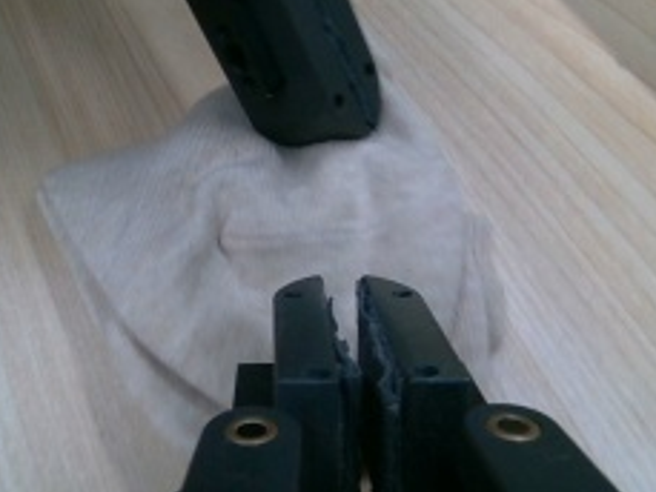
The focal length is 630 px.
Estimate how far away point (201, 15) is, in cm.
11.5
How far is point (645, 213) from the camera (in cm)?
15.3
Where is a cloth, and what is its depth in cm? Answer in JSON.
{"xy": [207, 215], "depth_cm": 11.2}
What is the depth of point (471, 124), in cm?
16.4
